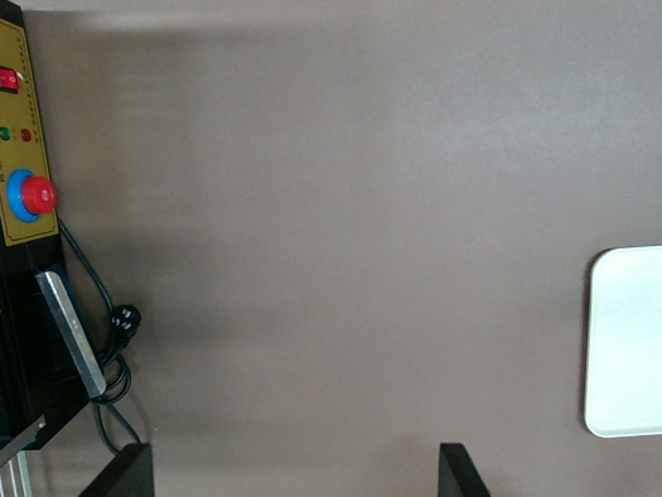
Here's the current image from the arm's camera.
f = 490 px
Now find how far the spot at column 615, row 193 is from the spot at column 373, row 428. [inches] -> 16.6
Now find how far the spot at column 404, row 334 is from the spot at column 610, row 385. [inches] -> 11.1
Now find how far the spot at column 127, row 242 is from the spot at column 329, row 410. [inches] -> 13.0
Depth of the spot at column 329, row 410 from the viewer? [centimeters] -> 63.2
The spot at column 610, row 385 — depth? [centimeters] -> 61.7
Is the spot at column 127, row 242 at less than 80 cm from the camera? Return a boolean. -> true
